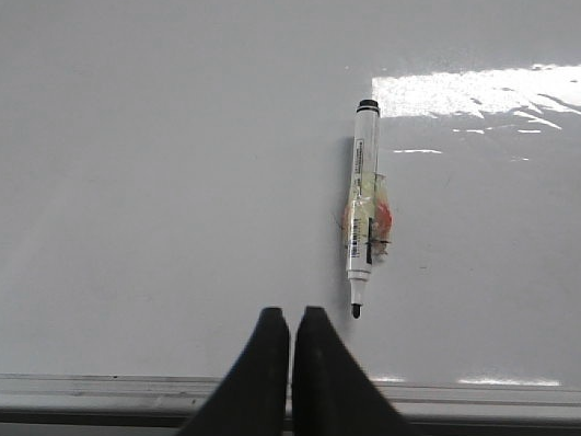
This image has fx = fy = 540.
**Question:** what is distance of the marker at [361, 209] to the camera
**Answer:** 32.2 centimeters.

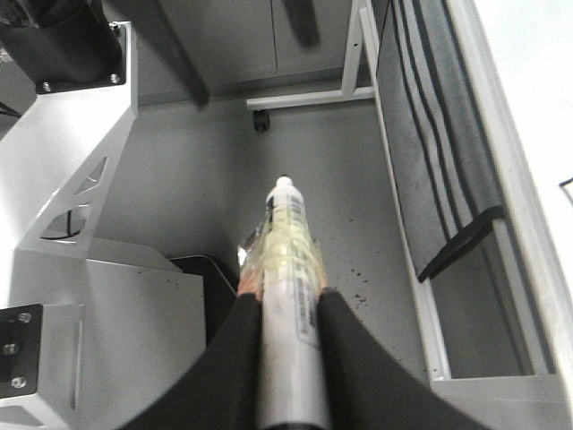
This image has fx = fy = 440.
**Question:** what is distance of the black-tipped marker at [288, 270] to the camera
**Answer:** 11.8 centimeters.

